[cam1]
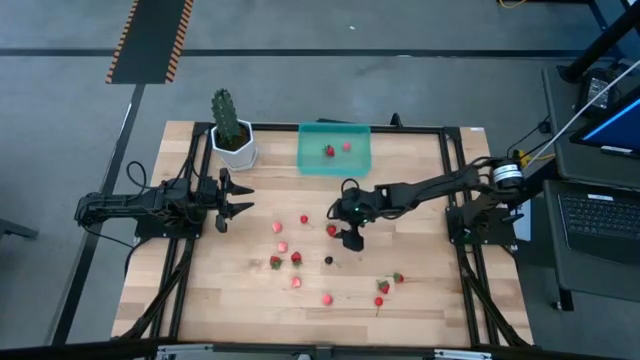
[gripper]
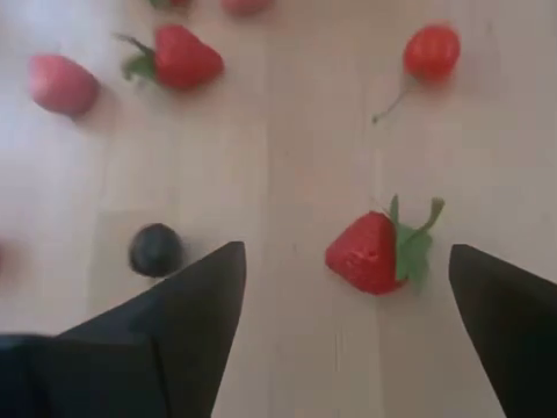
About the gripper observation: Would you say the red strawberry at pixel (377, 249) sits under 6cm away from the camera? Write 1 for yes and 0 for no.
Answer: 0
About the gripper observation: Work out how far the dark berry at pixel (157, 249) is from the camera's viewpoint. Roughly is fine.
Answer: Maybe 17cm.
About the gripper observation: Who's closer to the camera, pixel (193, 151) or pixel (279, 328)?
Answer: It looks like pixel (279, 328) is nearer.
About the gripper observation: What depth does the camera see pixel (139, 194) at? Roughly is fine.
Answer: Roughly 20cm from the viewpoint.
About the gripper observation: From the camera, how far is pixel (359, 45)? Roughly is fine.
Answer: Maybe 19cm.
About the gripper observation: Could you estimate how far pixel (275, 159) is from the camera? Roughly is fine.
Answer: It's 19cm away.
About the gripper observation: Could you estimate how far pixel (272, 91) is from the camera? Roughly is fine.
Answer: That's 20cm.
